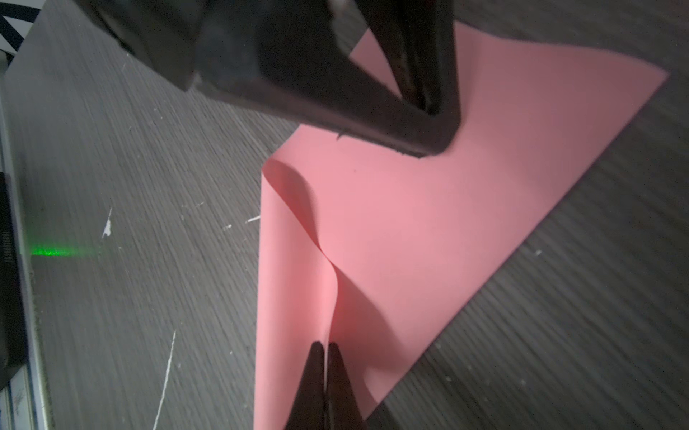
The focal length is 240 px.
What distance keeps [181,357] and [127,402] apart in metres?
0.049

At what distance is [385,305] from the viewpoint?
0.091 metres

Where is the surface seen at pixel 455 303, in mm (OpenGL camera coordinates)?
(43, -28, -83)

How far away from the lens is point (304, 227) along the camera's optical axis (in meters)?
0.108

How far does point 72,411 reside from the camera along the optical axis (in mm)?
156

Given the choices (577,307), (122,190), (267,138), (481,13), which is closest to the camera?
(577,307)

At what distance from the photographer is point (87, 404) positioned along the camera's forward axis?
0.151m

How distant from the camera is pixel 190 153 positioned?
5.70 inches

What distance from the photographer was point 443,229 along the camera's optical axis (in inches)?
3.40

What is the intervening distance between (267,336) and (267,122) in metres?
0.097

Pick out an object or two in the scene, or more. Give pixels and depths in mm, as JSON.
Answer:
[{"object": "paper", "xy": [465, 223], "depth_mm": 84}]

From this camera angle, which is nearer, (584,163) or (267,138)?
(584,163)

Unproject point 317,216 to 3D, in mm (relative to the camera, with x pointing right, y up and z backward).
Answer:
(-6, 0, -106)

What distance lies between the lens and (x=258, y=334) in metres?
0.110

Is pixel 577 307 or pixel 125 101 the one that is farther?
pixel 125 101

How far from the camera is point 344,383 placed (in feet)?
0.232

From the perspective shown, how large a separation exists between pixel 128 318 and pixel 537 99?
0.735ft

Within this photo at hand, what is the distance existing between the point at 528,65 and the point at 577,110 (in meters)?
0.021
